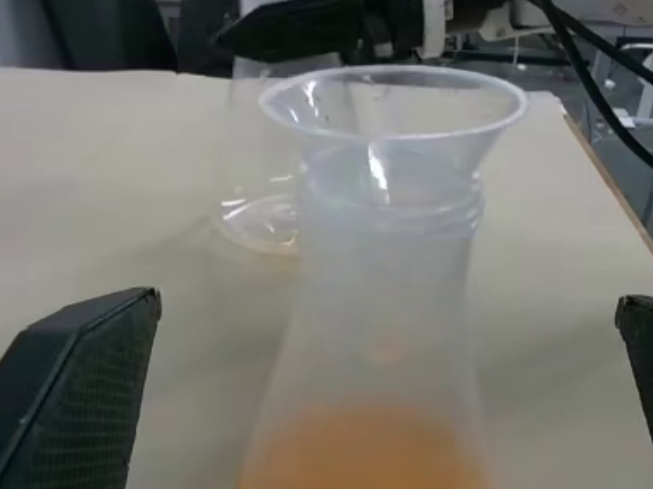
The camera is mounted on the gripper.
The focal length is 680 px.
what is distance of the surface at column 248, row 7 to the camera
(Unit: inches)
approx. 12.6 in
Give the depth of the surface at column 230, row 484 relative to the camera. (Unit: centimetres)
approx. 22.3 cm
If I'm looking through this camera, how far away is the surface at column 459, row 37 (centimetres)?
approx. 34.0 cm
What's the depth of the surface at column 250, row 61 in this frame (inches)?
approx. 13.0 in
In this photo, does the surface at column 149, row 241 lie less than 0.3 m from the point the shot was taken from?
nope
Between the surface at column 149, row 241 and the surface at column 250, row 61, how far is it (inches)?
approx. 4.8 in
